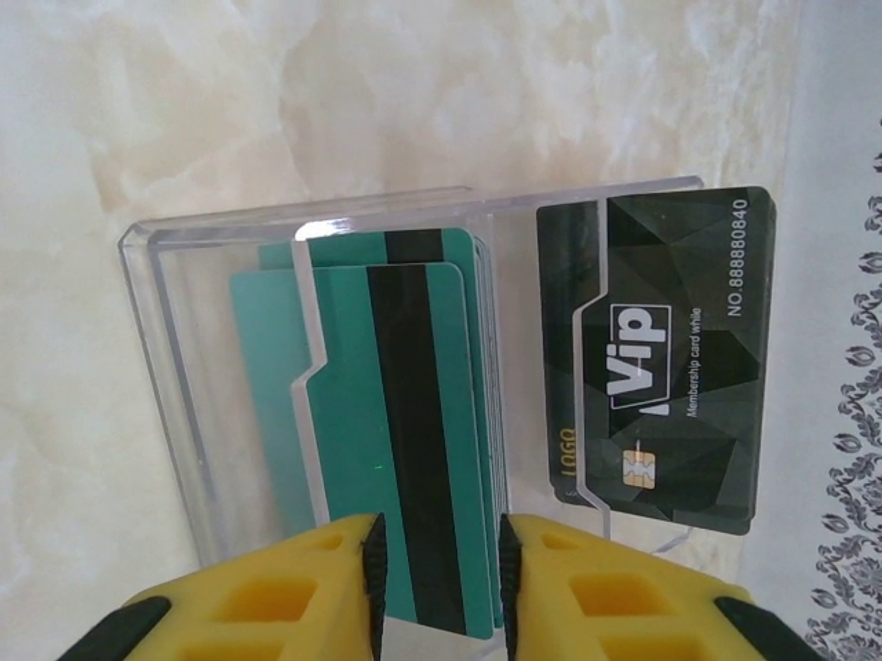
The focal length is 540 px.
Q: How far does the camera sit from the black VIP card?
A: 138 millimeters.
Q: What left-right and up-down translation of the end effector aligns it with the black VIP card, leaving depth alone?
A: 56 millimeters right; 7 millimeters up.
